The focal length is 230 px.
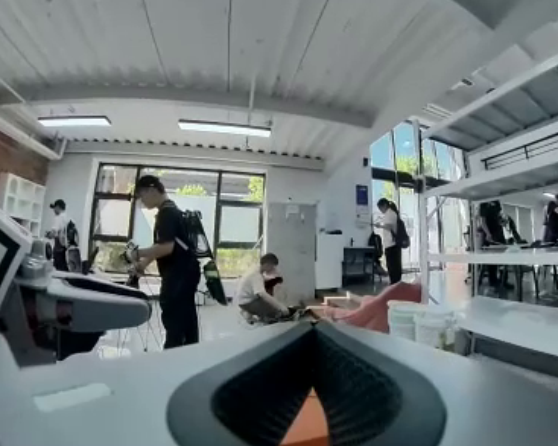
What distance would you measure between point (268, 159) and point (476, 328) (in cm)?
405.7

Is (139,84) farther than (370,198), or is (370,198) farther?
(370,198)

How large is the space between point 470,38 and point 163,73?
2949 mm

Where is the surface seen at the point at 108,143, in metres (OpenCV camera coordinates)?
(-3.286, -1.434, 3.829)

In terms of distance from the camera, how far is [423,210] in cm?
129.1

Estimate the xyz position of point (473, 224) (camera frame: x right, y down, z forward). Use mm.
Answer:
(1502, 32, 1408)

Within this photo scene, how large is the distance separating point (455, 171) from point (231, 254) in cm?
616.2

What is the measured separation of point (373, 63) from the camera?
1.794 m

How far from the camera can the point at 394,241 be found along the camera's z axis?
293.4 centimetres

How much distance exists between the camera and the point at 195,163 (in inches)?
168.28

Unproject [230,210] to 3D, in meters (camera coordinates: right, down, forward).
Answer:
(-0.952, -0.232, 4.494)

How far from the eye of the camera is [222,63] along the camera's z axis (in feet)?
6.517

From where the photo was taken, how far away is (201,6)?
133.1cm

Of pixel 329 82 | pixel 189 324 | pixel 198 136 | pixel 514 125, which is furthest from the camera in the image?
pixel 198 136

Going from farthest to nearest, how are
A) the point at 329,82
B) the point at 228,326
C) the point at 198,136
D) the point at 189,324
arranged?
the point at 198,136
the point at 228,326
the point at 329,82
the point at 189,324

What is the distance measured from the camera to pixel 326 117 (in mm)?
2611

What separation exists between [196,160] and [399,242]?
3791 millimetres

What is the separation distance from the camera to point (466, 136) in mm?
1193

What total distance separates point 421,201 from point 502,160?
606.4cm

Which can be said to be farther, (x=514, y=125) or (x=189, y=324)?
(x=189, y=324)

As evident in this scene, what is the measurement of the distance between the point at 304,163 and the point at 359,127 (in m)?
1.823

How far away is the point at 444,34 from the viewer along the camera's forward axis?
1245mm

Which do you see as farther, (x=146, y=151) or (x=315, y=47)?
(x=146, y=151)
